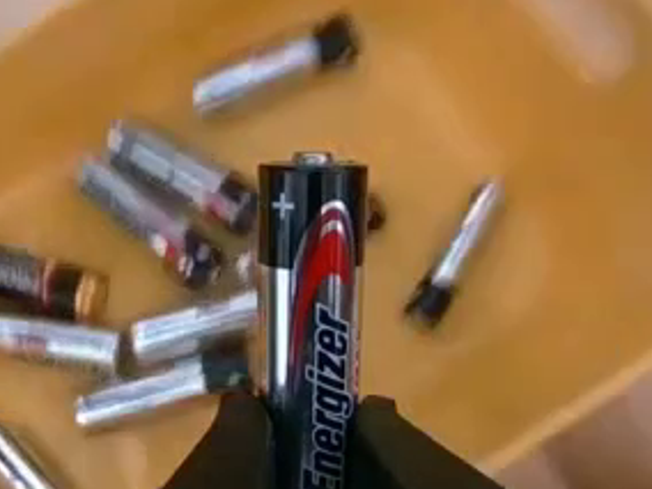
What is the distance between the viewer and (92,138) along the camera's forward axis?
0.213 meters

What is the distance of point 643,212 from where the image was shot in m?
0.172

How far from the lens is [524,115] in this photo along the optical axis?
206mm

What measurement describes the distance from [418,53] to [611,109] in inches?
2.44

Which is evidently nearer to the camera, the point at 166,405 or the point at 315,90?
the point at 166,405

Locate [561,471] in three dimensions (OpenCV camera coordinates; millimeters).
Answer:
(64, 62, 205)

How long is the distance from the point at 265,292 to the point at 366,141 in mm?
126

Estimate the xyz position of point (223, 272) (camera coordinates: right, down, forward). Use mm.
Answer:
(-29, 8, 205)

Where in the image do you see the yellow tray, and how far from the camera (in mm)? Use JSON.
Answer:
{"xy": [616, 111], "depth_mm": 177}

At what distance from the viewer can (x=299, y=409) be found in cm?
9.7

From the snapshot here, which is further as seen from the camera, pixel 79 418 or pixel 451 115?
pixel 451 115

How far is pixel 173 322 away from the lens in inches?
7.66

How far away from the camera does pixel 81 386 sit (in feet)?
0.672

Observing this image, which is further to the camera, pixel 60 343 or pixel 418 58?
pixel 418 58

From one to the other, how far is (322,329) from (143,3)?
12.9 centimetres

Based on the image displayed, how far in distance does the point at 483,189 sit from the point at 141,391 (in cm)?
10.7

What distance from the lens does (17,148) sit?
0.665ft

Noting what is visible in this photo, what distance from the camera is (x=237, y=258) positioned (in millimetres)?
207

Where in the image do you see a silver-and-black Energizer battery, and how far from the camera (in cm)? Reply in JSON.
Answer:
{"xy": [311, 340], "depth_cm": 9.7}
